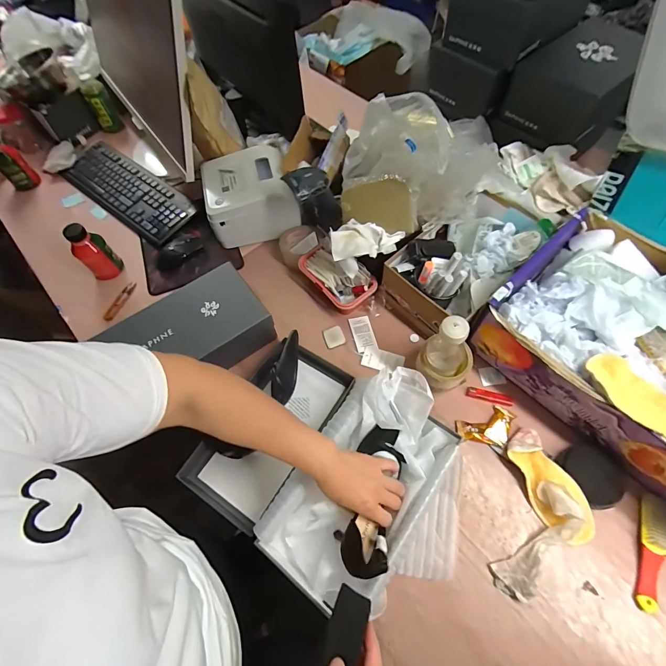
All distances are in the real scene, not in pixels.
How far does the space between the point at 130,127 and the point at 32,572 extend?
116.6 centimetres

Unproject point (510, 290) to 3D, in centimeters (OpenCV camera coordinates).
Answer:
(29.0, -7.0, 57.9)

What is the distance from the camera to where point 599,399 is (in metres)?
0.49

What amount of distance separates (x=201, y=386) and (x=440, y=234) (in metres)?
0.58

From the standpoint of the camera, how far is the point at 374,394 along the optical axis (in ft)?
1.75

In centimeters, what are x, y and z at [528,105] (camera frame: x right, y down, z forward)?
(42.7, -49.6, 77.3)

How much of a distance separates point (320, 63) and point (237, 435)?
1756mm

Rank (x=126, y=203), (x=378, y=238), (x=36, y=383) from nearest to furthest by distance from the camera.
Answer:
1. (x=36, y=383)
2. (x=378, y=238)
3. (x=126, y=203)

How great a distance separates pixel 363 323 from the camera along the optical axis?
73.5 cm

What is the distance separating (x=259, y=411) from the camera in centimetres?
40.9

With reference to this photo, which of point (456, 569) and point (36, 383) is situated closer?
point (36, 383)

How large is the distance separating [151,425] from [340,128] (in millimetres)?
732

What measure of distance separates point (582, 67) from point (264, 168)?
69.9 cm

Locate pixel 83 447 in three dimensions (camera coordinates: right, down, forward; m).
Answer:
(-0.190, 0.087, 0.269)

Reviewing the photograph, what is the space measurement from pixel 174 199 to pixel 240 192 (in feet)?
0.77

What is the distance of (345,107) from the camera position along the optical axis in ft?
3.70

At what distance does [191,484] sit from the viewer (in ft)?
1.93

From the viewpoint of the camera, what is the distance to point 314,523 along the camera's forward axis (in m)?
0.51

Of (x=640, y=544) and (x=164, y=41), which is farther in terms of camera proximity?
(x=164, y=41)

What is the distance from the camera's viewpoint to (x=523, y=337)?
544 millimetres

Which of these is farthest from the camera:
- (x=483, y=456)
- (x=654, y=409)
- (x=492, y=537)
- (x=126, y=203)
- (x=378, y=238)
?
(x=126, y=203)

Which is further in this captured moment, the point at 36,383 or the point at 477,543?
the point at 477,543

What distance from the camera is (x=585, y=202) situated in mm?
648
